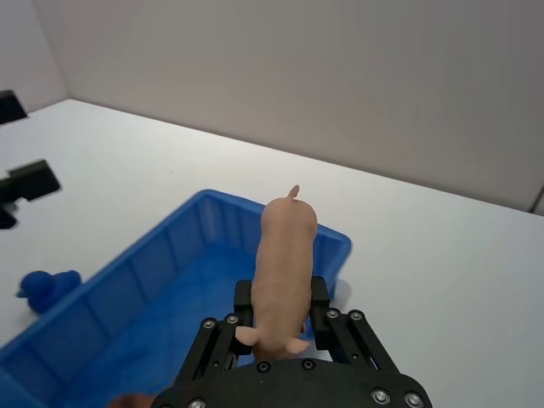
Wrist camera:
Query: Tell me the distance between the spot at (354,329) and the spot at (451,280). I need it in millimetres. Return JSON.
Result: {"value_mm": 267}
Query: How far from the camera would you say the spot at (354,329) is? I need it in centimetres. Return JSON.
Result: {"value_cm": 14.1}
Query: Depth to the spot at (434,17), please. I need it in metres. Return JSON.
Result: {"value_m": 0.384}
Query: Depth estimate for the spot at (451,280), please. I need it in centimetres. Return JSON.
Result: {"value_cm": 35.4}
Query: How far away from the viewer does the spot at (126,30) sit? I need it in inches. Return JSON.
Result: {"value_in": 24.6}
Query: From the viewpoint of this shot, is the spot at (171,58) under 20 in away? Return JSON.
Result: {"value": false}
